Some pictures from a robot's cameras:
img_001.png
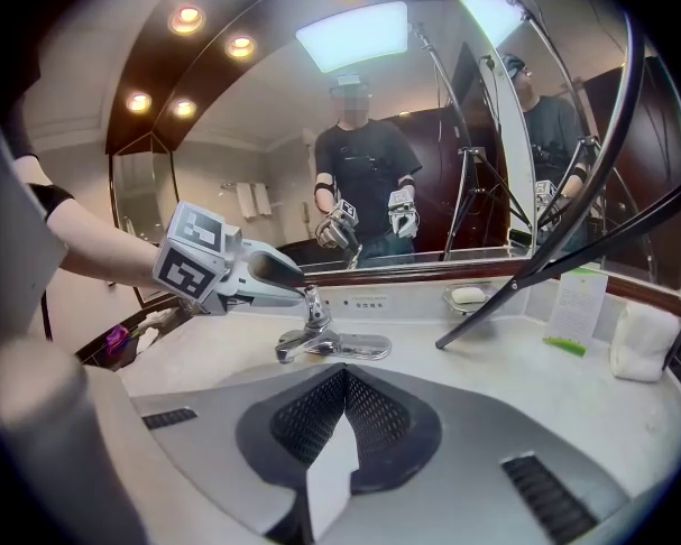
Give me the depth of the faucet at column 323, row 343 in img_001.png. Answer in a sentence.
From where the picture was taken, the faucet at column 323, row 343 in img_001.png is about 320mm away.
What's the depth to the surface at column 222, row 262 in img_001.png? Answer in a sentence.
From the lens, the surface at column 222, row 262 in img_001.png is about 159mm away.
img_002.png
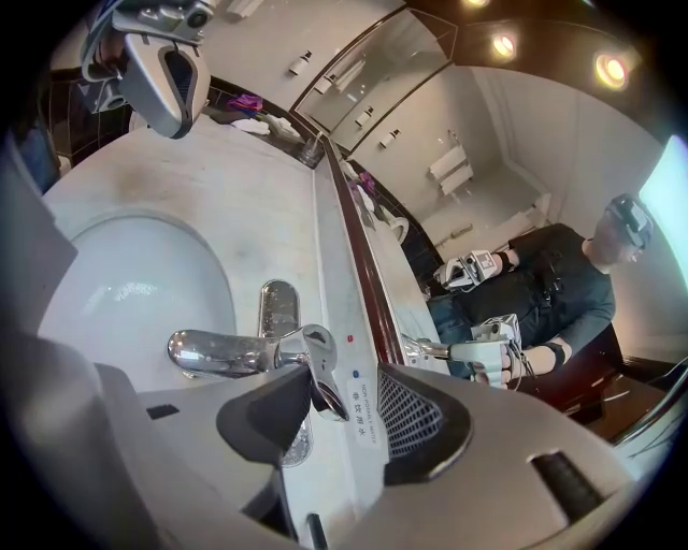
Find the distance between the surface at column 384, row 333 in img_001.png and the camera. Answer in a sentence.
The z-distance from the camera to the surface at column 384, row 333 in img_001.png is 348mm.
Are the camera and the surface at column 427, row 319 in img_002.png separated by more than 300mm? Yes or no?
yes
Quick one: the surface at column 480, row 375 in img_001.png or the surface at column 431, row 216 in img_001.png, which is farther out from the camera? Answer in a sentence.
Of the surface at column 431, row 216 in img_001.png and the surface at column 480, row 375 in img_001.png, the more remote from the camera is the surface at column 431, row 216 in img_001.png.
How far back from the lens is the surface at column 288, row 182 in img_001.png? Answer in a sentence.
The z-distance from the camera to the surface at column 288, row 182 in img_001.png is 1844mm.
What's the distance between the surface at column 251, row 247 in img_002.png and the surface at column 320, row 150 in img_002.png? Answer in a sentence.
The distance separating the surface at column 251, row 247 in img_002.png and the surface at column 320, row 150 in img_002.png is roughly 645mm.
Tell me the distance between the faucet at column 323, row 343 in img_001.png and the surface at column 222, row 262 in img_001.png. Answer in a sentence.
The segment joining the faucet at column 323, row 343 in img_001.png and the surface at column 222, row 262 in img_001.png has a length of 239mm.
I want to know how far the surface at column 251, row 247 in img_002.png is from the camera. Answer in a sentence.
The surface at column 251, row 247 in img_002.png appears at a camera distance of 267mm.
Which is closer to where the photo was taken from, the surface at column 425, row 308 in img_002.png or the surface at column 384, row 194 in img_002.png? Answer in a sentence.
Of the two, the surface at column 425, row 308 in img_002.png and the surface at column 384, row 194 in img_002.png, the one nearest the camera is the surface at column 425, row 308 in img_002.png.
